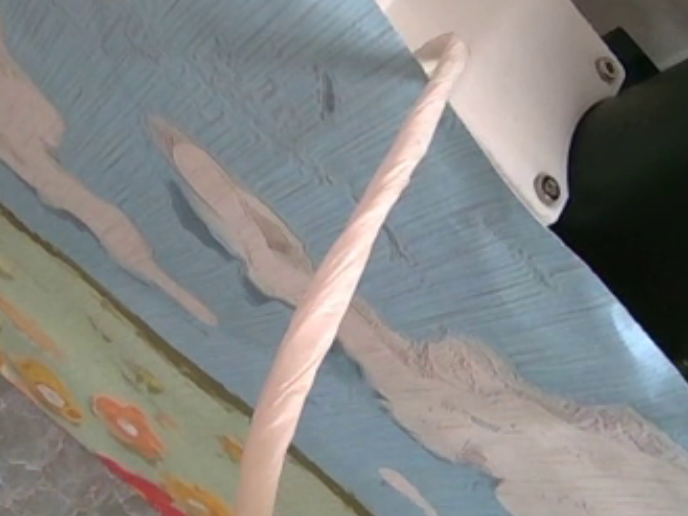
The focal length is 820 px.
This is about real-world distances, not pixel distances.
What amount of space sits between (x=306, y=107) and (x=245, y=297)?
0.056 meters

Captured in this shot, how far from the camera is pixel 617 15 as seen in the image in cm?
19.3

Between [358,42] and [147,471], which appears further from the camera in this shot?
[147,471]

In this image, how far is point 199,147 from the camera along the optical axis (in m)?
0.127

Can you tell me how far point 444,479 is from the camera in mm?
168

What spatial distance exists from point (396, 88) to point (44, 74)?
68 millimetres

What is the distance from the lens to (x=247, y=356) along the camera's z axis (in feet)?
0.576

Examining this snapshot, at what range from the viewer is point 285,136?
115 mm

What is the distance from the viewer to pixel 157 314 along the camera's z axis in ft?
0.611

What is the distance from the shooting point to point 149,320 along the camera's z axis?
7.52 inches

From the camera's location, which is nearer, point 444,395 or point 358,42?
point 358,42

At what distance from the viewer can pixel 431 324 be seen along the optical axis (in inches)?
5.13

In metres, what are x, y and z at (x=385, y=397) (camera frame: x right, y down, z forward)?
(0.007, 0.026, 0.156)

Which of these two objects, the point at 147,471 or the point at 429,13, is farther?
the point at 147,471

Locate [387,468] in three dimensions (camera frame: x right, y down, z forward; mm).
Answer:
(9, 45, 179)

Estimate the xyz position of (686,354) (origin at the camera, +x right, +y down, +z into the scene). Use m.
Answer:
(0.066, 0.019, 0.171)

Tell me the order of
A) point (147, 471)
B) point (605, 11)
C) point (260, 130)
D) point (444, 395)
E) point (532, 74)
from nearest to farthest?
1. point (260, 130)
2. point (444, 395)
3. point (532, 74)
4. point (605, 11)
5. point (147, 471)

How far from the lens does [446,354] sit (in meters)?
0.134

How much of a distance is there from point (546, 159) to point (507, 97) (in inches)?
0.59

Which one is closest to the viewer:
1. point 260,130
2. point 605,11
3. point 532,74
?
point 260,130

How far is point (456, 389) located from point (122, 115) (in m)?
0.072

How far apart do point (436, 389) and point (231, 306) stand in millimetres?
44

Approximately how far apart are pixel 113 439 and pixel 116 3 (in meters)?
0.220
